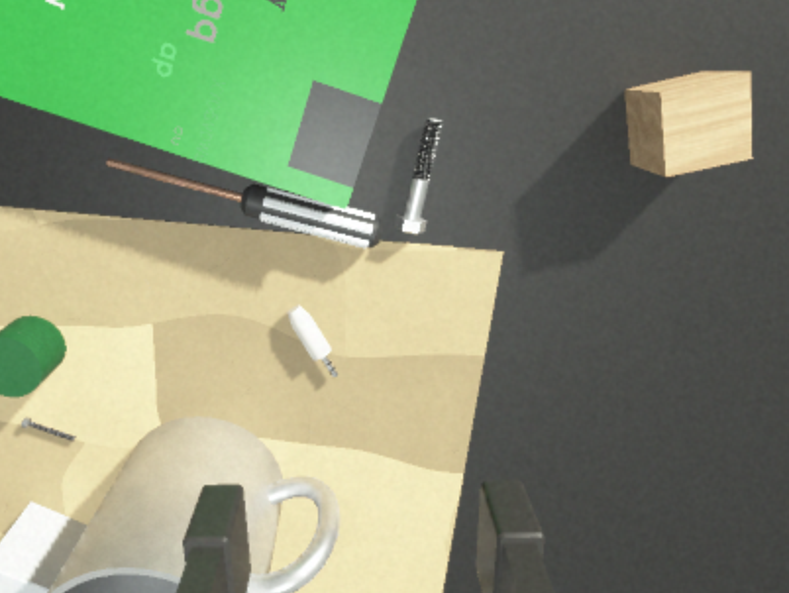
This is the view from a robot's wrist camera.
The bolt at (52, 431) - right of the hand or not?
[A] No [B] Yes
[A] No

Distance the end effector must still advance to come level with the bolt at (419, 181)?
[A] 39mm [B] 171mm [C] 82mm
[B] 171mm

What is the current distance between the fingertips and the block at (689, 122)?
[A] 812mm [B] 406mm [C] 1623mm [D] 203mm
[D] 203mm

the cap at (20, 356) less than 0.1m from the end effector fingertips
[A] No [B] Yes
[A] No

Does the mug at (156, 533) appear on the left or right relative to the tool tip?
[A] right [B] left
[B] left

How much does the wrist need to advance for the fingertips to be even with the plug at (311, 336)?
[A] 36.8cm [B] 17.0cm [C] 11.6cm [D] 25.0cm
[B] 17.0cm

